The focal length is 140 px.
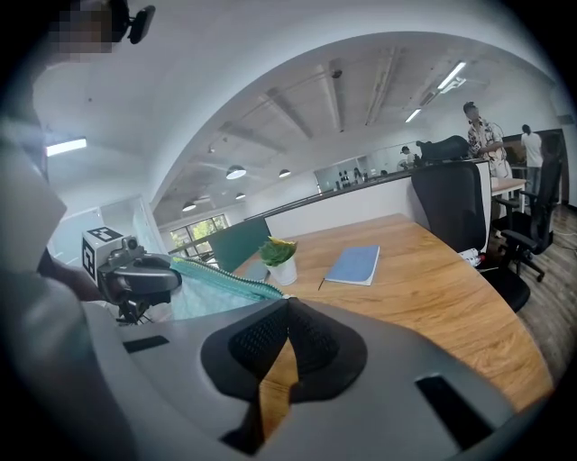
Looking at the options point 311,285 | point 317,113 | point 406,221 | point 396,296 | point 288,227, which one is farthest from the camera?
point 317,113

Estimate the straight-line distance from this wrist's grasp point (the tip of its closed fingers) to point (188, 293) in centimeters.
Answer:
13.9

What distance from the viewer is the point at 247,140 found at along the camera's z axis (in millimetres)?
3354

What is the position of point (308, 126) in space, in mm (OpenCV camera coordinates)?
(629, -3534, 3888)

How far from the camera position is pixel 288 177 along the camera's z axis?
18.176 ft

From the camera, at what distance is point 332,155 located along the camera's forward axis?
193.62 inches

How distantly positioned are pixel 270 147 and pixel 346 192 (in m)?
4.451

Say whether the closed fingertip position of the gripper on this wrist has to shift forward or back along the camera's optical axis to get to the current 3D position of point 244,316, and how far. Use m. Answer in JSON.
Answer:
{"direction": "back", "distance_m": 0.034}

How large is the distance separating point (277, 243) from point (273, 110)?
12.694 ft

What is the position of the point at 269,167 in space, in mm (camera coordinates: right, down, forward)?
(-877, -2662, 5353)

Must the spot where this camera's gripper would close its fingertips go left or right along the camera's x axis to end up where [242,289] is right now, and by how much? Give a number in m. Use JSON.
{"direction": "left", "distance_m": 0.048}

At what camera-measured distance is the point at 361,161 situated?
476.7 centimetres

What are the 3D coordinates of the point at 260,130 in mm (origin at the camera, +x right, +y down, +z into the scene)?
(-865, -2931, 3350)

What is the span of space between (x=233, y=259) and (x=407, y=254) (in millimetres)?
1346

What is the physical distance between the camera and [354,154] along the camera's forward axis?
4686 millimetres

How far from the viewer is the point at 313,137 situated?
185.28 inches

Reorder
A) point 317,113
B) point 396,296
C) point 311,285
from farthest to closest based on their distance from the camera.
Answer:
point 317,113
point 311,285
point 396,296

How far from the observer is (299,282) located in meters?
0.465

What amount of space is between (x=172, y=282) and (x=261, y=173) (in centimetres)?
588.8

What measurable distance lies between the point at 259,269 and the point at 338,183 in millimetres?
5668

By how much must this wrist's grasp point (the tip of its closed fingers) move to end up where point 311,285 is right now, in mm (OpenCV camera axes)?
(77, 125, 316)

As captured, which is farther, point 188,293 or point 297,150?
point 297,150

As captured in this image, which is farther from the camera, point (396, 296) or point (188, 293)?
point (396, 296)

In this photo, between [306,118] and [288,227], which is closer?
[288,227]

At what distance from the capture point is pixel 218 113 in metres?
1.031

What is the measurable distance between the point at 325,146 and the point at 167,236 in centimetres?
683.0

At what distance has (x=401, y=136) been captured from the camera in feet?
12.390
